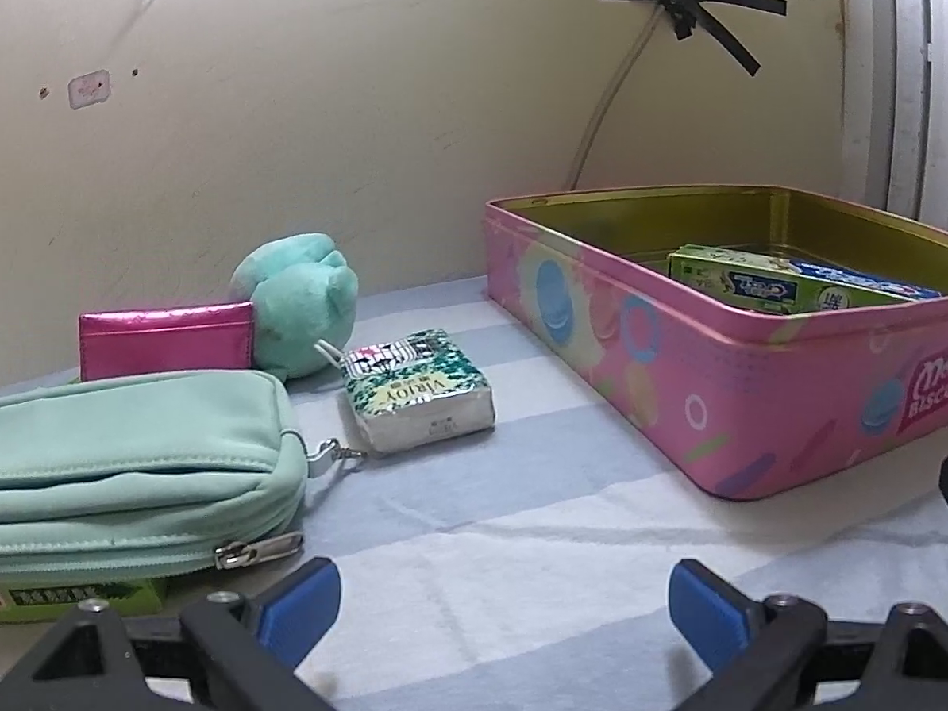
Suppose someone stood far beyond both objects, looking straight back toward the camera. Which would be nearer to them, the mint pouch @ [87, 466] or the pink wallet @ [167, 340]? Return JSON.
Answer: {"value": "the pink wallet"}
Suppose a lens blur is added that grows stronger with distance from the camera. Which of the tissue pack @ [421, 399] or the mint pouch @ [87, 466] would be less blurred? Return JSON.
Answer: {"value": "the mint pouch"}
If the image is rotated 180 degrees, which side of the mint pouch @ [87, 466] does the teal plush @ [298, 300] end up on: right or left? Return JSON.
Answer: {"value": "left"}
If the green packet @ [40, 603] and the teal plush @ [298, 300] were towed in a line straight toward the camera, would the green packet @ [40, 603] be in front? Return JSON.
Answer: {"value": "yes"}
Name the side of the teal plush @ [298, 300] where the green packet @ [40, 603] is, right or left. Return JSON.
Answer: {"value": "left"}
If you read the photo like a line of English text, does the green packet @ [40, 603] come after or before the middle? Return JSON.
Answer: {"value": "before"}
